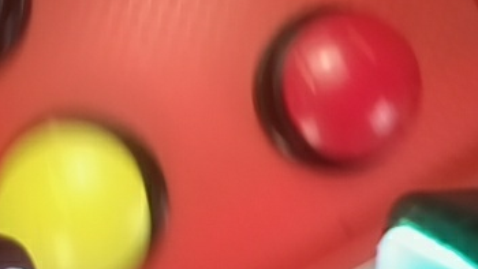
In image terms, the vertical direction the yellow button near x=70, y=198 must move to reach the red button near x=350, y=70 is up.
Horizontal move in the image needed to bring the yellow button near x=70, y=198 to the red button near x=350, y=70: right.
